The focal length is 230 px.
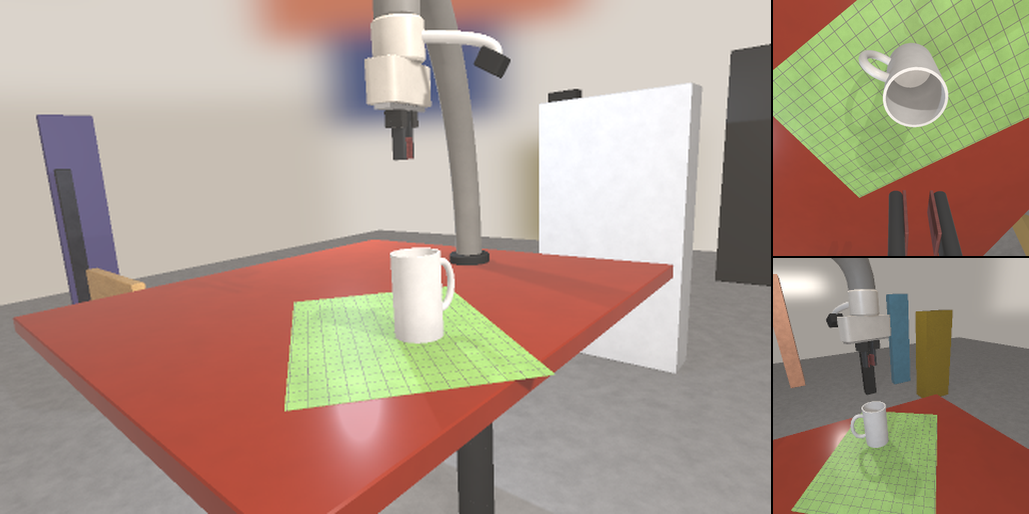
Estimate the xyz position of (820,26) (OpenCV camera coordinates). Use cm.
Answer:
(-10.8, -13.5, 29.9)

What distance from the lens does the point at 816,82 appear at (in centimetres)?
33.8

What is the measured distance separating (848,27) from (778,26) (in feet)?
0.312

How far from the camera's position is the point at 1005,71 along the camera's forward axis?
1.095 ft

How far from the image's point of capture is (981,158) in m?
0.417

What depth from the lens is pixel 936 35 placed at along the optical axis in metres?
0.307

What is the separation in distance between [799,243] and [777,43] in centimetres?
48.1

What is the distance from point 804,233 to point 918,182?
0.313 metres

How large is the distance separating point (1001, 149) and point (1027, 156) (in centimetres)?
5.1

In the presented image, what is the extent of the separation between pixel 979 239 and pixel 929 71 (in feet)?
1.575

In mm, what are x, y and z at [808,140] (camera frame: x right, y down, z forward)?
(-164, 23, 394)

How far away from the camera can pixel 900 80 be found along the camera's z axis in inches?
13.17

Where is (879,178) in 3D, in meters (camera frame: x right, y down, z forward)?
(-0.041, 0.099, 0.441)

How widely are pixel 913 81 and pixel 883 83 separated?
1.82 inches

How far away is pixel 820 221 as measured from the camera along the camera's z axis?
0.509 m

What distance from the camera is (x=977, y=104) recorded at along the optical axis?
0.360 metres

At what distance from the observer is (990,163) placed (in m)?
0.422

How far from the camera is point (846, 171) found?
1.416ft
